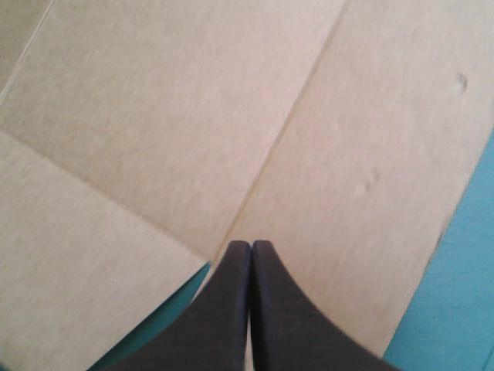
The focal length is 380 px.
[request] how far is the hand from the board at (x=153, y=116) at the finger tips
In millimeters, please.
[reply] 153 mm
